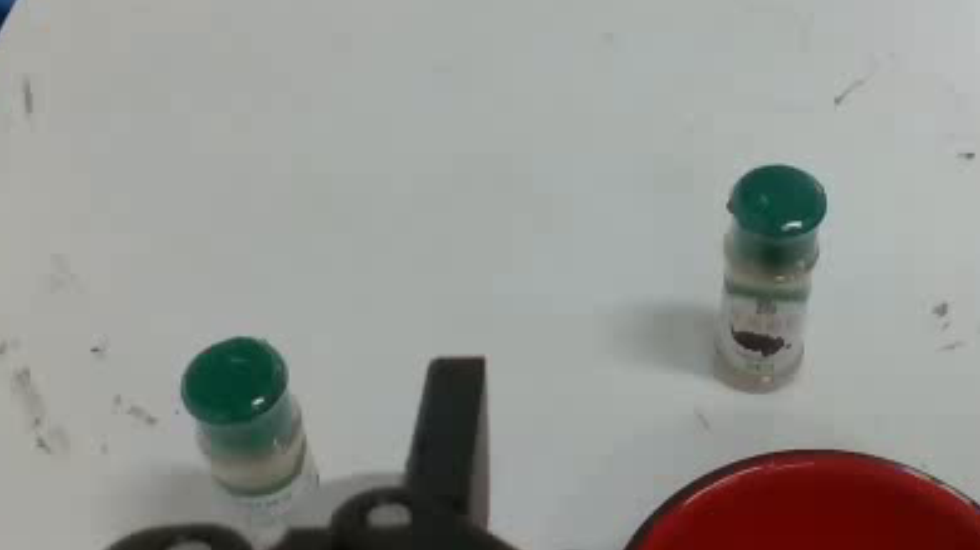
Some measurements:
Input: How much is the width of the jar at <777, 202>?
Output: That'd be about 34 mm.
Input: Tell me the distance from the camera to the jar at <777, 202>.
Output: Roughly 570 mm.
